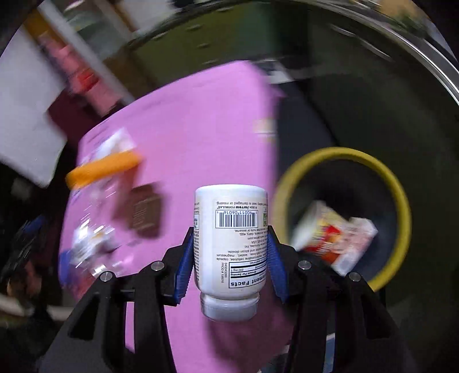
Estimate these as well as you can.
The true width of the white plastic supplement bottle near 231,229 is 0.041 metres.
The white plastic supplement bottle near 231,229 is at a depth of 0.089 metres.
